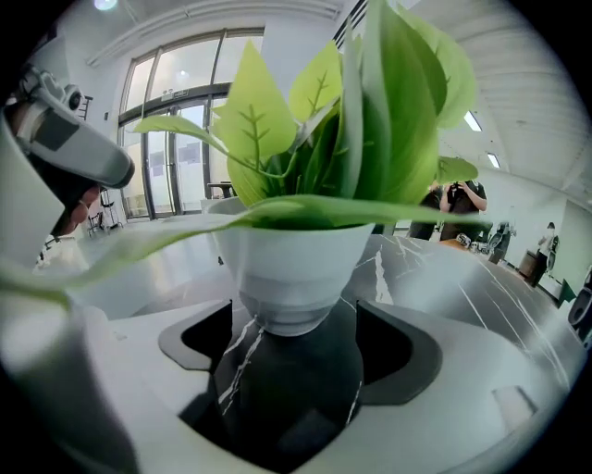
Estimate depth: point column 185, row 182.
1) 2.32 m 2) 4.60 m
Answer: 1)
What is the direct line distance between point column 222, row 169 and point column 191, row 198?
1) 0.91 m 2) 0.30 m 3) 0.52 m 4) 1.58 m
Answer: 1)
So how far away from us is point column 222, row 169 in this picture?
1) 5.10 m 2) 2.36 m
Answer: 2)
What's the camera depth reading for point column 191, row 198?
1) 2.47 m 2) 4.31 m
Answer: 1)
Guess how far point column 187, row 149 is from the lens.
1) 0.94 m 2) 2.07 m 3) 4.53 m
Answer: 2)
Give me the direct distance from point column 187, row 149 to point column 185, row 182.
1) 0.35 m 2) 0.67 m
Answer: 2)
